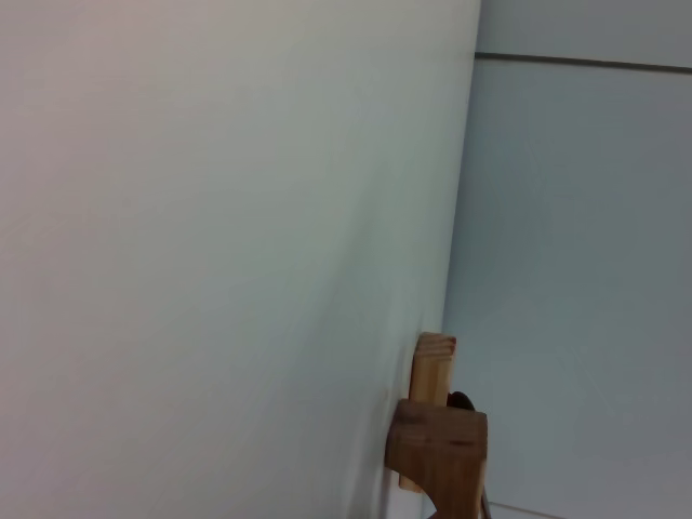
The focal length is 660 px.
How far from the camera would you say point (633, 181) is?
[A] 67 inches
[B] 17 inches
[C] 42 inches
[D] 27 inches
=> B
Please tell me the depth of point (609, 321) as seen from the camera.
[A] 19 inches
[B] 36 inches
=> A
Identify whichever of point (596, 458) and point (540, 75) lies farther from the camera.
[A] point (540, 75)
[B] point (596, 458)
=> B
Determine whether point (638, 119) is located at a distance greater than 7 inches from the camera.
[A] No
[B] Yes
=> B
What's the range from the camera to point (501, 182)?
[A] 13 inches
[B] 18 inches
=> B
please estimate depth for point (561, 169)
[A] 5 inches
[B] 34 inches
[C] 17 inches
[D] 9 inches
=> C
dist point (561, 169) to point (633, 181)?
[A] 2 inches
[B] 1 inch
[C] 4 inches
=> A
